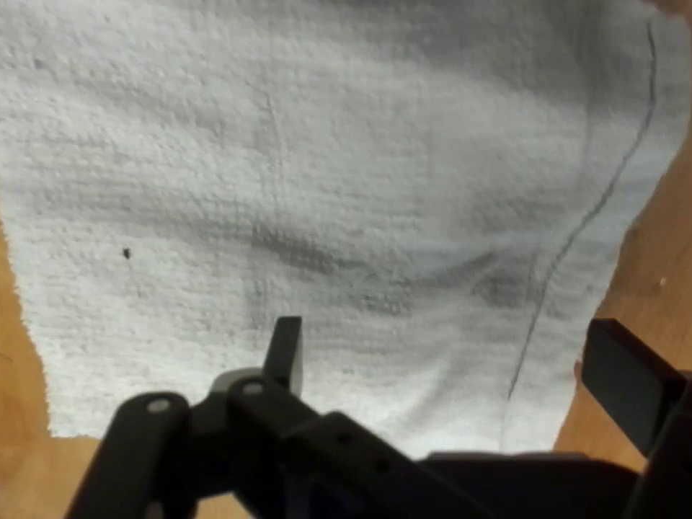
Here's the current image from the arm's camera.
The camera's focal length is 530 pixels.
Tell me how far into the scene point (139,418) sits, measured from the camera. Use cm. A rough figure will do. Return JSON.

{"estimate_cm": 10}

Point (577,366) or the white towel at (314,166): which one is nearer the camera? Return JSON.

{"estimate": "white towel at (314,166)"}

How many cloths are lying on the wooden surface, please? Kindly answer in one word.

One

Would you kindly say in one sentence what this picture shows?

The picture shows a black gripper above a wrinkled, whitish cloth on a wooden surface.

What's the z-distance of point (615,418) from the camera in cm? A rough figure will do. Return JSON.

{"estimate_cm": 14}

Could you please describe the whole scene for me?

A whitish, textured cloth lies spread out with some wrinkles on an orange-brown wooden surface. It has a small dark spot on the left and a long dark line running down its right side. Black gripper parts reach in from the bottom and right edges of the photo.

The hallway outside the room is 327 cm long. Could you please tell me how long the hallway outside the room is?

The hallway outside the room is 327 cm long.

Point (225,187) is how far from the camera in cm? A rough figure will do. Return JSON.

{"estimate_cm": 18}

